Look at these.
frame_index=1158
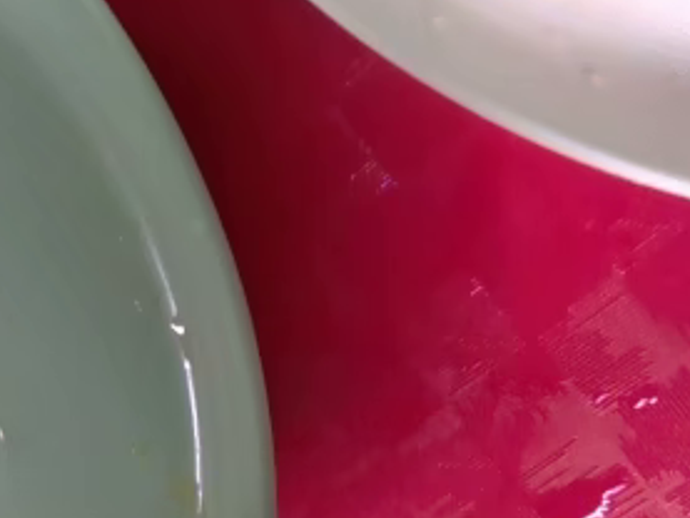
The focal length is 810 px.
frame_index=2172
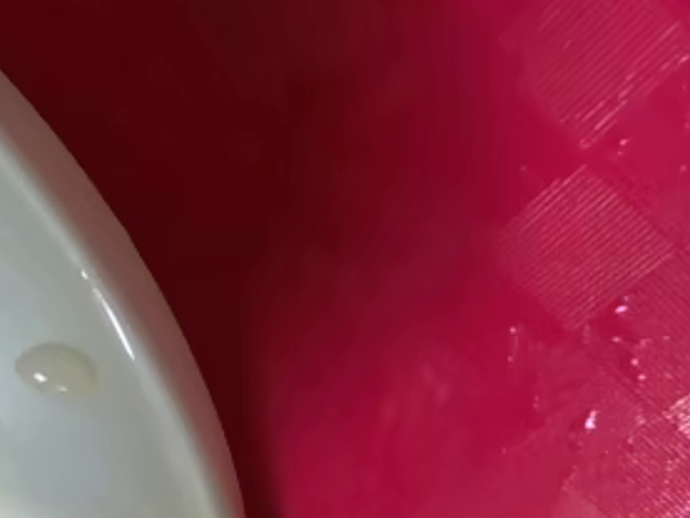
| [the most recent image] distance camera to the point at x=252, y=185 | 8.0 cm |
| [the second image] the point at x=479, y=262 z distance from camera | 7.9 cm |
